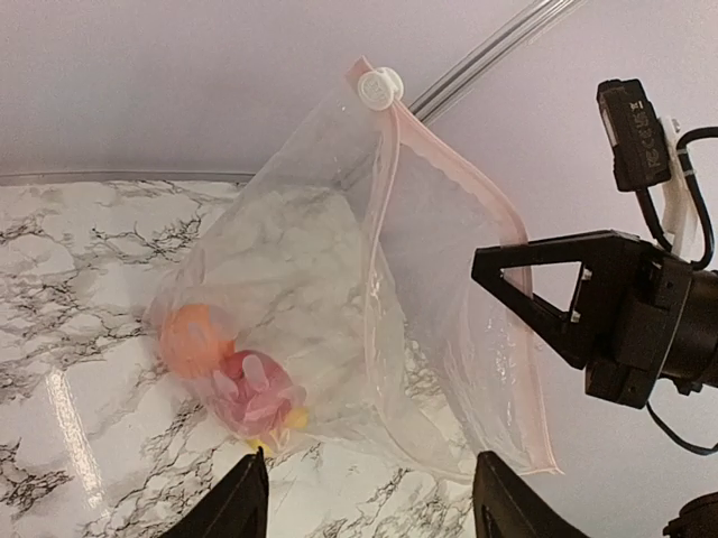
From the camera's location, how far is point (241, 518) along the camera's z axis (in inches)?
2.89

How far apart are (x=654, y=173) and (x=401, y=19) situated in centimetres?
42.0

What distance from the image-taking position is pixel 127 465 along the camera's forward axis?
27.0cm

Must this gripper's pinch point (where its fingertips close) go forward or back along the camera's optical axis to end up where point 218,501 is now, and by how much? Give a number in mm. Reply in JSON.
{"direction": "back", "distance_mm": 26}

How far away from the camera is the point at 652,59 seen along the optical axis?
384 mm

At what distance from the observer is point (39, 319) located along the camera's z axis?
27.1 centimetres

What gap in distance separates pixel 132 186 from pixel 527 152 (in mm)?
570

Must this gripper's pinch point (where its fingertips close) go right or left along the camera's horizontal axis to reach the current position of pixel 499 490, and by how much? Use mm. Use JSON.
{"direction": "right", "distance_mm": 29}

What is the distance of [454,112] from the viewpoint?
601 mm

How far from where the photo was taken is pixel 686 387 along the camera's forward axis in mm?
135

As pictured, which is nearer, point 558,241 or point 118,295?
point 558,241

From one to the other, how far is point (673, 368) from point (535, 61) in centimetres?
55.1

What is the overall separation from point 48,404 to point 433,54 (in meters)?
0.657

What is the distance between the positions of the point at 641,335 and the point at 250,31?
0.439m

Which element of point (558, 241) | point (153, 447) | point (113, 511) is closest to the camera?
point (558, 241)

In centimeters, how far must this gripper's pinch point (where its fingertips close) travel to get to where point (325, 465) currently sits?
36.9

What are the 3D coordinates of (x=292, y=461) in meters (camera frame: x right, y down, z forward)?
(-0.084, 0.210, 0.390)

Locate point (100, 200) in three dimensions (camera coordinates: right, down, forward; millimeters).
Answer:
(-318, -91, 371)

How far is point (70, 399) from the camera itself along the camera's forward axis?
0.262 meters

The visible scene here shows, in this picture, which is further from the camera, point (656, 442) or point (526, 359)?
point (656, 442)

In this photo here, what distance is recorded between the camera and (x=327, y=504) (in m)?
0.387

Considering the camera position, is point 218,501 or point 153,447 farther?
point 153,447

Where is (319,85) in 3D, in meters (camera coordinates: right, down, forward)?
(-0.065, -0.265, 0.479)

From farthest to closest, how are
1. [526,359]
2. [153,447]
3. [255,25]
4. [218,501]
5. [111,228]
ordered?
1. [111,228]
2. [255,25]
3. [153,447]
4. [526,359]
5. [218,501]

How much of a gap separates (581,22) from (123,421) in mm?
797

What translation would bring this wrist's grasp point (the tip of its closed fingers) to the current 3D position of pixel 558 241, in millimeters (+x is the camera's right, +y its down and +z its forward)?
(91, -70, 72)

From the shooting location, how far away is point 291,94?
47.1 cm
